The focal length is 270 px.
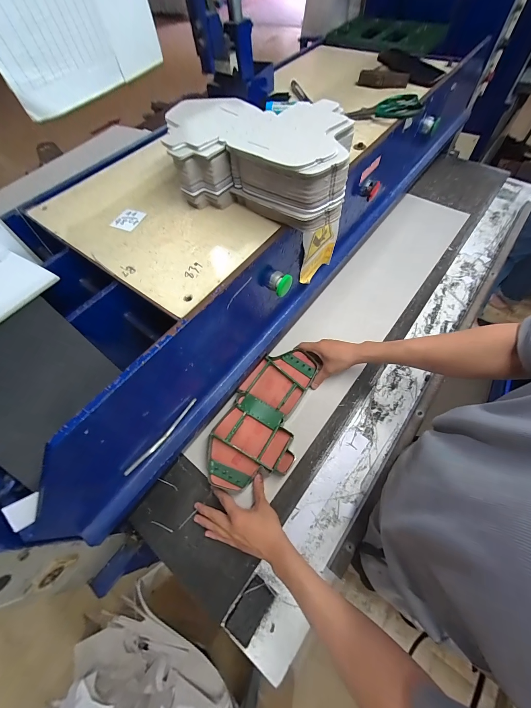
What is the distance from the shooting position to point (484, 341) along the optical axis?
41.4 cm

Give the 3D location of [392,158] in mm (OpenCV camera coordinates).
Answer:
(376, -581, 798)

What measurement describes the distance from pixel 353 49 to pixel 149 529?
129.4 centimetres

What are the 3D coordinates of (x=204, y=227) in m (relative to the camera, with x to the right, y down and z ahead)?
(-0.099, -0.204, 0.435)

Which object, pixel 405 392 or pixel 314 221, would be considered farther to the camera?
pixel 405 392

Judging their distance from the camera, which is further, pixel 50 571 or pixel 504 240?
pixel 504 240

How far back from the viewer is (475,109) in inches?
50.63

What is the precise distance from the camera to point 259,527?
1.480 ft

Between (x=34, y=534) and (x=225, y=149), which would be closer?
(x=34, y=534)

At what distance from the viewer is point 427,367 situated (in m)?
0.486

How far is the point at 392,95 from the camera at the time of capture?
0.623 meters

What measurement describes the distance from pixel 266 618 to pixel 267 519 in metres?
0.166

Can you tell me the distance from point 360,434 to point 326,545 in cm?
22.2

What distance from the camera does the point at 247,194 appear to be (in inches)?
16.69

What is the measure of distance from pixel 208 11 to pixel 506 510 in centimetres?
85.4

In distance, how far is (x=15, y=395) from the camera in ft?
1.096

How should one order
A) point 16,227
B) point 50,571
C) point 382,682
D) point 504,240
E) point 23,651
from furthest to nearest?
point 23,651
point 504,240
point 16,227
point 50,571
point 382,682

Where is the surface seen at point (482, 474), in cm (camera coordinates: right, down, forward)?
(21.4, 11.9, 26.5)

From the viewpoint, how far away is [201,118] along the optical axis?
43.6 centimetres

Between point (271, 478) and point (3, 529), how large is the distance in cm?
38.5

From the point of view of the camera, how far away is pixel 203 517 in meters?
0.503

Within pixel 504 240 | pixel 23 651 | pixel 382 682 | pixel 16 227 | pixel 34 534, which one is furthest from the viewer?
pixel 23 651

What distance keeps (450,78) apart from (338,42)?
1.068 feet
